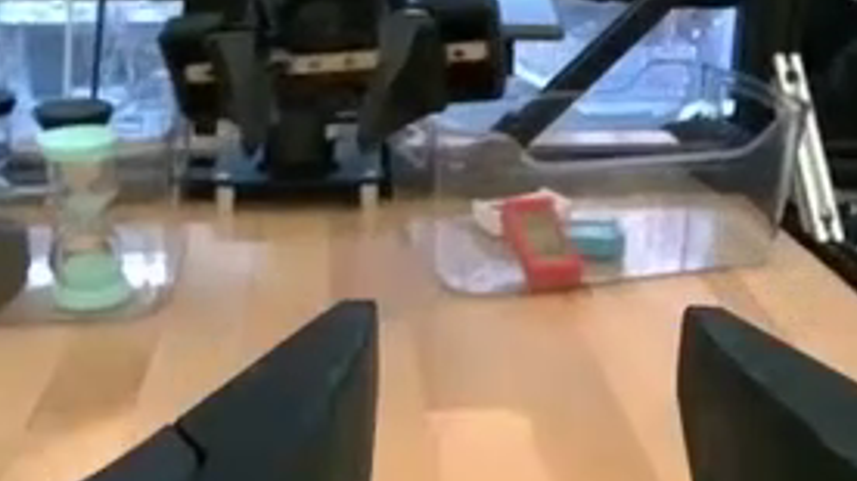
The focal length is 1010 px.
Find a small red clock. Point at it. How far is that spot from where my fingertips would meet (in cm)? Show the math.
Where the fingertips would meet: at (524, 347), depth ≈ 11.0 cm
Small red clock: at (529, 218), depth ≈ 62.0 cm
Ahead = object depth − fingertip depth = 62.0 − 11.0 = 51.0 cm
Right of the fingertips ≈ 5.0 cm
Down from the fingertips ≈ 1.0 cm
Total distance = √(ahead² + right² + down²) = √(51.0² + 5.0² + 1.0²) = 51.3 cm
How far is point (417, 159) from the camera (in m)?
0.647
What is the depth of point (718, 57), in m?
0.818
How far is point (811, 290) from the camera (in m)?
0.631
